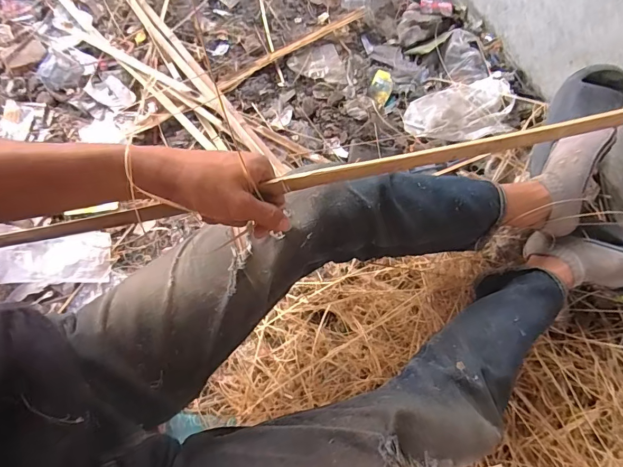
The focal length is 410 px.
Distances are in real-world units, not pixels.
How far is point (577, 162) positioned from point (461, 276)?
27.2 centimetres

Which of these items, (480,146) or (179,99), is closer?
(480,146)

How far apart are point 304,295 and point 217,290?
1.022 feet

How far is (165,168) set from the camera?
0.351m

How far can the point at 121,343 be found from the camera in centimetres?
44.8

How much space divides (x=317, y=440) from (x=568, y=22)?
0.979 meters

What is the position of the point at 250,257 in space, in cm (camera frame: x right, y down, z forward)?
(-7.4, 2.8, 49.7)

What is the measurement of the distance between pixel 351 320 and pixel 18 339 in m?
0.518

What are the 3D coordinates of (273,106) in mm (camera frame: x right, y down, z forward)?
(-91, -302, 980)

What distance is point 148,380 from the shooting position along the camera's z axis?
457mm

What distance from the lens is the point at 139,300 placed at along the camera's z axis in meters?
0.469

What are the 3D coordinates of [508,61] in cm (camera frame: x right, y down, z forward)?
(48.9, -42.8, 103.9)

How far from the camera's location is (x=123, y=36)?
40.09 inches

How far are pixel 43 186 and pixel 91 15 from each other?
90.6cm

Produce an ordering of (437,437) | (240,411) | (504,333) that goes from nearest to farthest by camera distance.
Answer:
1. (437,437)
2. (504,333)
3. (240,411)

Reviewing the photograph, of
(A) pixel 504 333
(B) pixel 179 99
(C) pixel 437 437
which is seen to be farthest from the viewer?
(B) pixel 179 99

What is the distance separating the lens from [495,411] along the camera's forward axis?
21.41 inches

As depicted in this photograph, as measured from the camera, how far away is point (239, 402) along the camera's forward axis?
702 millimetres

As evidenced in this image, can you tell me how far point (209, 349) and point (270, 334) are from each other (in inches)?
10.84

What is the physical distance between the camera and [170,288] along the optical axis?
1.565ft

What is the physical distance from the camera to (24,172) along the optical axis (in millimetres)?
335

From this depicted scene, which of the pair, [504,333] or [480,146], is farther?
[504,333]

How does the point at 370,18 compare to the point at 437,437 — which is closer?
the point at 437,437
